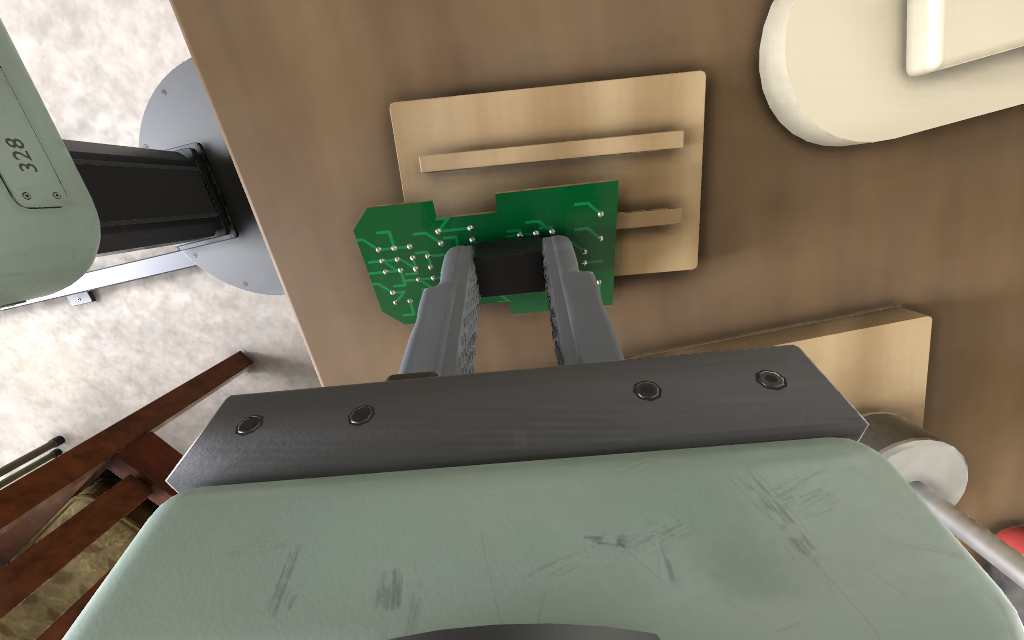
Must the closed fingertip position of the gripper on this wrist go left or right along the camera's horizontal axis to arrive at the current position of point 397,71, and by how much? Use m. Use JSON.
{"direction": "left", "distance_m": 0.045}

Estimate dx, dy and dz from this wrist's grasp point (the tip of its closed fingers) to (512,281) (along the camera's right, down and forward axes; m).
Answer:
(0.001, 0.008, -0.006)

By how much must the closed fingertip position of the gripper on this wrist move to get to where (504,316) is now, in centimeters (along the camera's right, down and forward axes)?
(-0.3, 2.0, 3.1)

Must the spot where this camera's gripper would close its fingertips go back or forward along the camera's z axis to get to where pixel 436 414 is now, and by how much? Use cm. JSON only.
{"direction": "back", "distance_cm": 9.1}

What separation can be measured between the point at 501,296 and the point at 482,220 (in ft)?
0.114

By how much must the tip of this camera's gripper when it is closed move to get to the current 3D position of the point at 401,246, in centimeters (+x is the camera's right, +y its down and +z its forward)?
(-4.2, -0.7, -0.1)

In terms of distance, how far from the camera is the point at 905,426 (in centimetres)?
16.6

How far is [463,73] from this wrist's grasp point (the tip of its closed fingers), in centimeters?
7.8

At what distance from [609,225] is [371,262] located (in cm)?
9.5

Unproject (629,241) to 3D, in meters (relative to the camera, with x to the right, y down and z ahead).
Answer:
(0.049, -0.033, 0.172)

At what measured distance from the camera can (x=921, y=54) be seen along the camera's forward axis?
0.137m

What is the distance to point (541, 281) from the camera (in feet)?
0.515

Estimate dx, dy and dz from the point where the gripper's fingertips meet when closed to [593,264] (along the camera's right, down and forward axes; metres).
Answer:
(0.034, 0.000, 0.005)

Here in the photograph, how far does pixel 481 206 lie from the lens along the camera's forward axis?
16.9 cm

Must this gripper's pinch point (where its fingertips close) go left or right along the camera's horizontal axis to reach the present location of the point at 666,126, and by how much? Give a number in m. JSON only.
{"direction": "right", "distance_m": 0.060}

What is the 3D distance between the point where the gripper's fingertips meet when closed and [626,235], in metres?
0.051

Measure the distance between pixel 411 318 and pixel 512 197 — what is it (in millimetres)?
70

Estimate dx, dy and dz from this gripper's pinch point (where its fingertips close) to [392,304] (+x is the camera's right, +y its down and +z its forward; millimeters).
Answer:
(-51, 15, 15)

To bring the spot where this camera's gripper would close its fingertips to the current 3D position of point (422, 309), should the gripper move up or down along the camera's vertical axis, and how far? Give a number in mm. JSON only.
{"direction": "down", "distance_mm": 19}

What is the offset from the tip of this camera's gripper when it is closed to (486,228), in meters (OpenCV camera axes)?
(-0.009, -0.013, -0.005)
